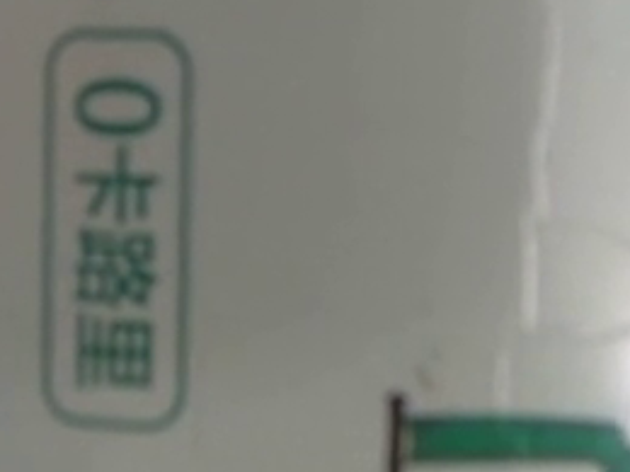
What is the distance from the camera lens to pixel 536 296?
0.050 m

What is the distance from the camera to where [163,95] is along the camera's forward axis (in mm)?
49

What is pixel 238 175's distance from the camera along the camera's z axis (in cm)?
5.0

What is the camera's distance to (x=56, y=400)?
52 mm

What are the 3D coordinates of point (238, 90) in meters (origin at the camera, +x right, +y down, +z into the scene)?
(-0.004, -0.008, 0.049)

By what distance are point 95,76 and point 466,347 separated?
0.024 m

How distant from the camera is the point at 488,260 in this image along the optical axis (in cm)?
5.0

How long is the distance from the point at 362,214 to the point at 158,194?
11 millimetres

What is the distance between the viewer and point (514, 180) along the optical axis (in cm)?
4.9

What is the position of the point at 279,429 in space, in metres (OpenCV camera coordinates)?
(-0.002, 0.010, 0.051)

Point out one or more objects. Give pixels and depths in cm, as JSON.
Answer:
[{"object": "white-labelled bottle", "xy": [442, 6], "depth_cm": 4.8}]

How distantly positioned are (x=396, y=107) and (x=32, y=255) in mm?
21

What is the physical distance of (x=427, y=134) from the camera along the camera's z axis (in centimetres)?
4.9

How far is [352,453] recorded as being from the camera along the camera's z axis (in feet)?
0.168

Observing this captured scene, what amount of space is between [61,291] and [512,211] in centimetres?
2.4
